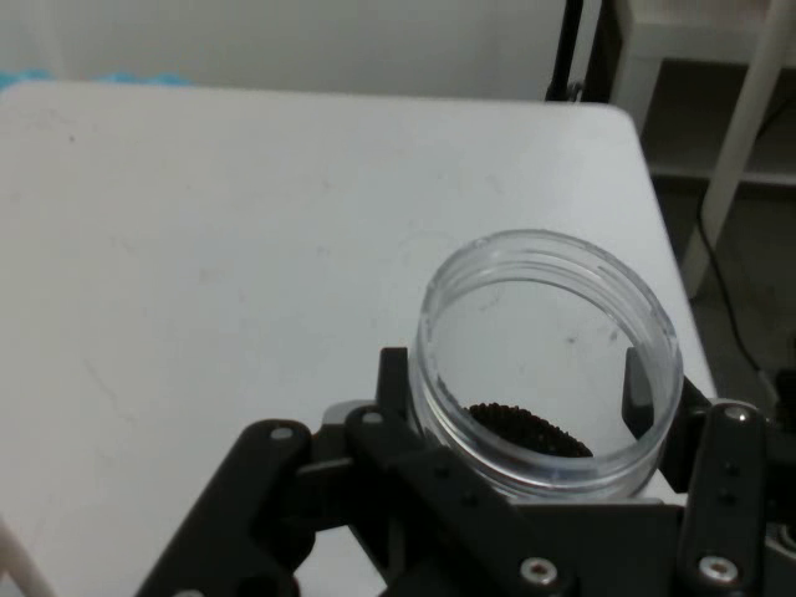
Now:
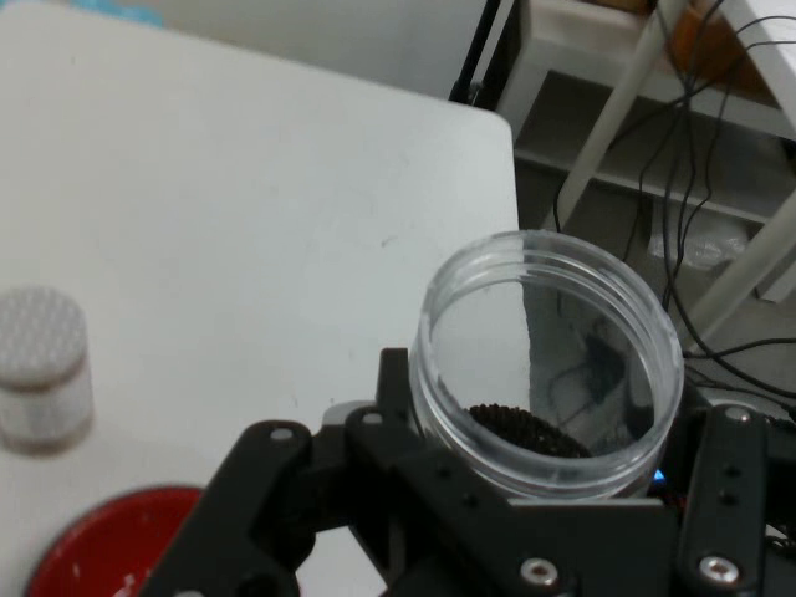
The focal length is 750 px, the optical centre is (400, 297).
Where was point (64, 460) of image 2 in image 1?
out of view
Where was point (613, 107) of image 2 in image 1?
[753, 88]
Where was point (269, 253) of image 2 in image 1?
[321, 333]
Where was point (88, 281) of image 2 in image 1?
[73, 412]
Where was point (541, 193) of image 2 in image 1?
[675, 213]
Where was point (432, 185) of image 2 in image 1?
[537, 208]
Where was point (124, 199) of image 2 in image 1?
[127, 292]
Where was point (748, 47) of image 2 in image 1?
out of view
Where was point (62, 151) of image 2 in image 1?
[51, 244]
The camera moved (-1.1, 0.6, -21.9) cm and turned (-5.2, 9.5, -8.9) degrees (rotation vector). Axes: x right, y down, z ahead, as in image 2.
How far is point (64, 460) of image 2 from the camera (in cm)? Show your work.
In image 1: out of view, so can't triangulate
Estimated depth ≈ 53.7 cm
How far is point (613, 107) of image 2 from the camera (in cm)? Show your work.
In image 1: (753, 88)
Lens distortion: small
Corrected for the turn = (753, 88) rotated by (5.2, -9.5, 8.9) degrees = (649, 75)
Parallax in x = 649 - 613 = 36 px
Pixels from centre = 649 - 400 = 249 px
Depth = (focal length * move right - pixels from centre * move ahead) / parallax = (750 * (-1.1) - 249 * (-21.9)) / 36 = (-825 - (-5453.1)) / 36 = 4628.1 / 36 = 128.6 cm
